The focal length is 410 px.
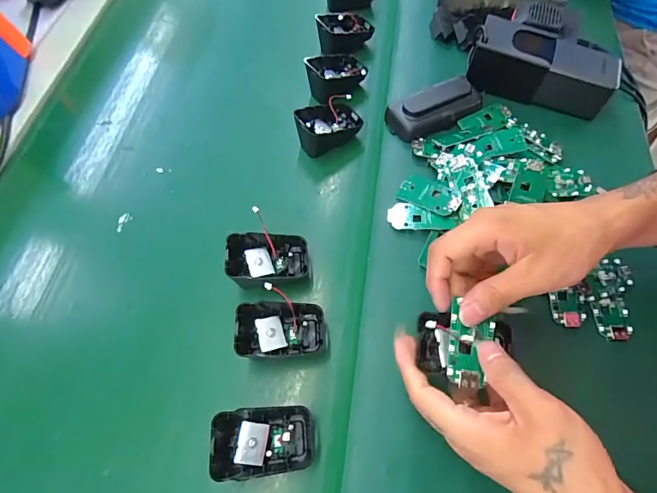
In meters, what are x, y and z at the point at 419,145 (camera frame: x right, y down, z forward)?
(0.098, -0.107, 0.428)

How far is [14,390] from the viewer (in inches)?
18.06

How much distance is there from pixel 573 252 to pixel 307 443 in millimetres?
232

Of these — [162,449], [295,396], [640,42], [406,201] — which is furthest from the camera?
[640,42]

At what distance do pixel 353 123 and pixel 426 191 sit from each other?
0.416 feet

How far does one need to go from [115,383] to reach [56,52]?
414mm

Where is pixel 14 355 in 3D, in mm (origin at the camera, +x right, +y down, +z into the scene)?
(-328, 115, 469)

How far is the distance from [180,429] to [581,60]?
0.626 meters

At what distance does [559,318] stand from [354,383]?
0.610 feet

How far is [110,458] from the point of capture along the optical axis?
1.539 feet

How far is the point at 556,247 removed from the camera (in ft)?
0.824

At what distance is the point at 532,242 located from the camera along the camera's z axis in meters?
0.255

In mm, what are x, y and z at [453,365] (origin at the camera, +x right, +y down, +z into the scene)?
(87, 81, 274)

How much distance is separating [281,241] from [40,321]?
0.308m

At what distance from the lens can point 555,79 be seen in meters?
0.422

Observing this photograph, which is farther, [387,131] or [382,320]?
[387,131]

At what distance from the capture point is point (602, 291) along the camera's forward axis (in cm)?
34.3

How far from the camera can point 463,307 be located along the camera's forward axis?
0.900 feet

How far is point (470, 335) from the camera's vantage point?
278 mm

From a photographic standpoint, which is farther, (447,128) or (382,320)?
(447,128)

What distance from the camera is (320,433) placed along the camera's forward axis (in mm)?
334

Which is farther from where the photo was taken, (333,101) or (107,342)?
(107,342)

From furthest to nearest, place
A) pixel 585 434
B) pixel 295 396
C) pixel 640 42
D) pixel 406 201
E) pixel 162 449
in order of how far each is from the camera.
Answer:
pixel 640 42 → pixel 162 449 → pixel 406 201 → pixel 295 396 → pixel 585 434
